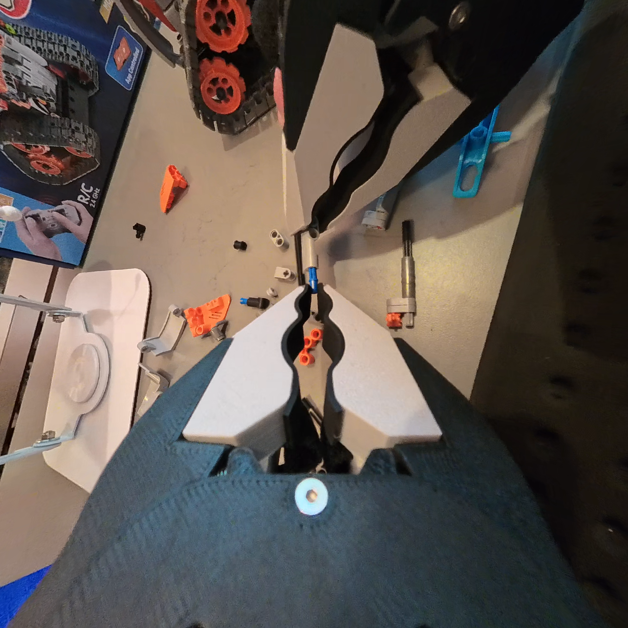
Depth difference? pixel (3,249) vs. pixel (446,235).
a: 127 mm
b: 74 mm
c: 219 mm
a: 127 mm
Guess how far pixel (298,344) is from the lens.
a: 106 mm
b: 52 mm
a: 106 mm
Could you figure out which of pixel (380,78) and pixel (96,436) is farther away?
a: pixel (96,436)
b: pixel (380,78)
a: pixel (96,436)
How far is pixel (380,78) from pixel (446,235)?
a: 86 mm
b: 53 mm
a: 86 mm
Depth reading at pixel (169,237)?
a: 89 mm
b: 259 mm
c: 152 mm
b: 259 mm
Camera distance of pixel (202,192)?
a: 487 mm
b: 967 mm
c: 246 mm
c: 246 mm
